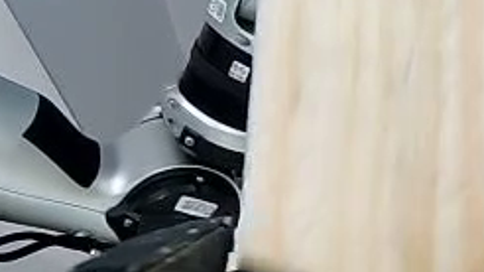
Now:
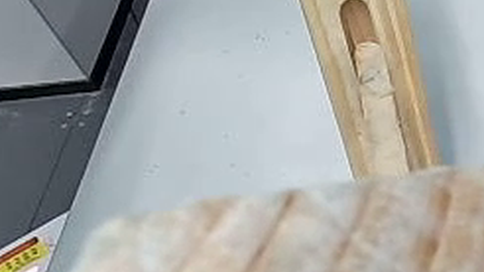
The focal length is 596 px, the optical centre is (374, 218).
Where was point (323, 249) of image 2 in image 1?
moved
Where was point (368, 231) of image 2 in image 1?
moved
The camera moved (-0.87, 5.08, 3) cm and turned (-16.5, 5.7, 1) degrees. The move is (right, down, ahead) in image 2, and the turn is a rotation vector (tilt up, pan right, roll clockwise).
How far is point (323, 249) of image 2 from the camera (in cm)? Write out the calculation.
Match in image 1: it moved, so can't triangulate
Depth by eye ≈ 6.3 cm
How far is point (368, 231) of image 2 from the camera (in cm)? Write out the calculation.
Match in image 1: it moved, so can't triangulate
Depth by eye ≈ 6.5 cm
